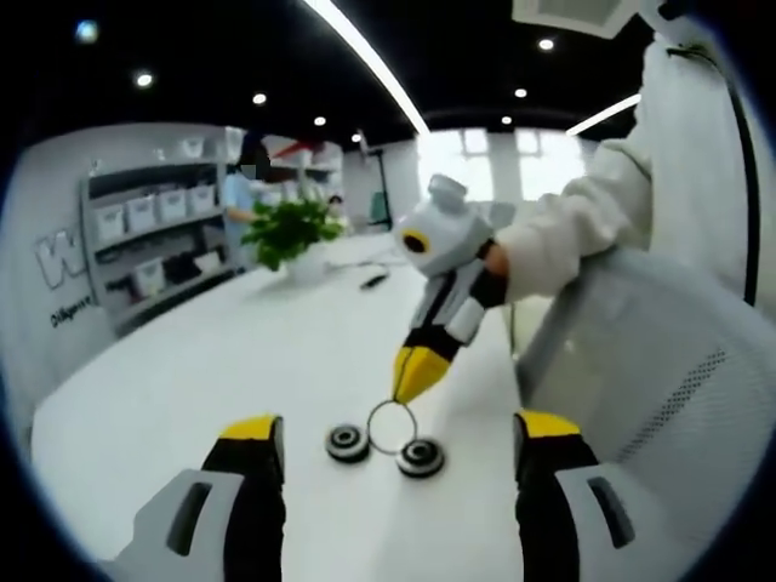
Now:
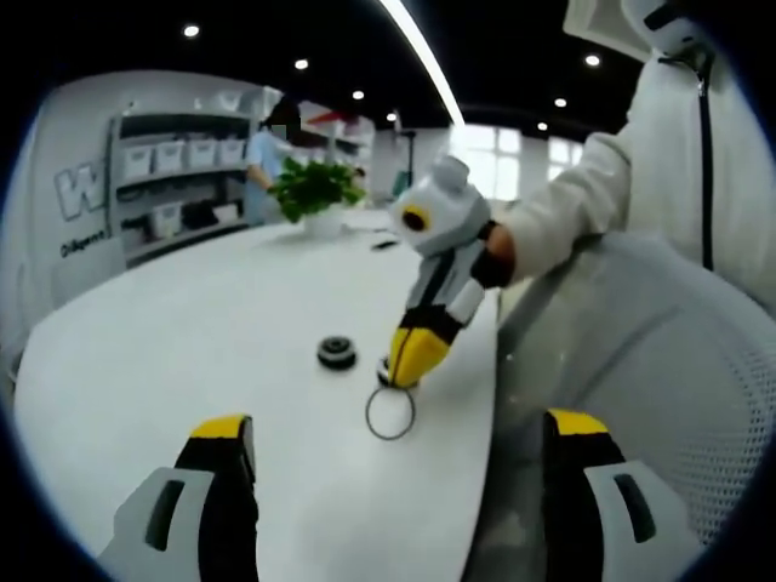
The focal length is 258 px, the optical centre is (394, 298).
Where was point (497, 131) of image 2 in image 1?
[463, 133]
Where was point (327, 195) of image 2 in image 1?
[304, 237]
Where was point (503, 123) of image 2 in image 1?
[467, 123]
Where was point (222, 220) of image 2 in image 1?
[205, 269]
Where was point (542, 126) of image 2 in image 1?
[506, 120]
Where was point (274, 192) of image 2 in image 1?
[248, 241]
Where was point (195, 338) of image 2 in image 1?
[193, 430]
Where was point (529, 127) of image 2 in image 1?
[493, 124]
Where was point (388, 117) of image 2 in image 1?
[353, 138]
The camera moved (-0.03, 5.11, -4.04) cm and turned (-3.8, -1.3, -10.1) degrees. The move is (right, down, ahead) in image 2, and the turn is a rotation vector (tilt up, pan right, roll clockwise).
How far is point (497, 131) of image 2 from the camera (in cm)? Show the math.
In image 1: (463, 133)
Lens distortion: too large to triangulate
Depth ≈ 412.4 cm
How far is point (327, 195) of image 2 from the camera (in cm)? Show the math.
In image 1: (304, 237)
Lens distortion: too large to triangulate
Depth ≈ 79.9 cm
